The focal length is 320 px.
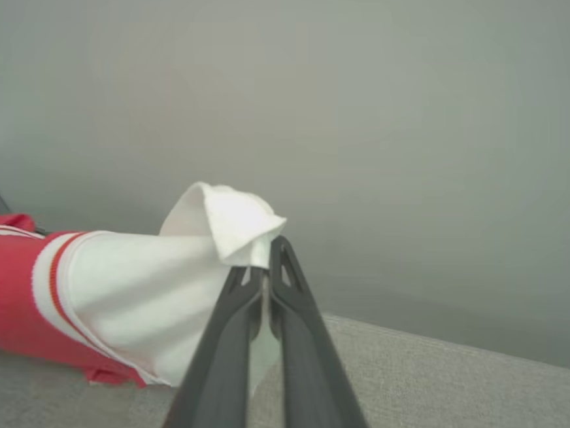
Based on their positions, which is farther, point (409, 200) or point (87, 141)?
point (87, 141)

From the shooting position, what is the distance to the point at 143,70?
316 mm

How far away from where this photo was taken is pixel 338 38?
0.27 meters

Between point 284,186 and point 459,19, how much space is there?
218mm

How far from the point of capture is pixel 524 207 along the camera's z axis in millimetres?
333

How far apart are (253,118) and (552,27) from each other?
0.793ft

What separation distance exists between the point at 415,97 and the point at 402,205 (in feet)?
0.40

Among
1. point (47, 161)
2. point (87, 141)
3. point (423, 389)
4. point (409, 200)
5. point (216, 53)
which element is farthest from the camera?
point (47, 161)

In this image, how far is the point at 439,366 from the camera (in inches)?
9.32

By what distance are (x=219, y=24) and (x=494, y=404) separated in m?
0.35

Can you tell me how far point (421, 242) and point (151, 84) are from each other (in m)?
0.35

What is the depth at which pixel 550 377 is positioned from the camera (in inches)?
9.54

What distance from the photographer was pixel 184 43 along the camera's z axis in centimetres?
29.2

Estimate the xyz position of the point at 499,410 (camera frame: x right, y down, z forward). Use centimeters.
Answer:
(13.8, 12.6, 21.5)

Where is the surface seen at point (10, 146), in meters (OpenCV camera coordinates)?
(-0.413, -0.102, 0.438)

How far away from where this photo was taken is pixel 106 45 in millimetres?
305

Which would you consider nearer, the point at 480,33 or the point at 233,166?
the point at 480,33

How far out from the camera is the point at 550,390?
9.18 inches

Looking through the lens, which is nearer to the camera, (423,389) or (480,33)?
(423,389)

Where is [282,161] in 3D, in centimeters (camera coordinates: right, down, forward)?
(-0.4, -5.8, 35.8)

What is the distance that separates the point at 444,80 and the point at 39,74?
0.42 metres

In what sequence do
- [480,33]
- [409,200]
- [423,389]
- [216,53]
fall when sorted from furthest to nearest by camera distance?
[409,200] > [216,53] > [480,33] > [423,389]

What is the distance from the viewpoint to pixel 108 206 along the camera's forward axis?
1.561 ft
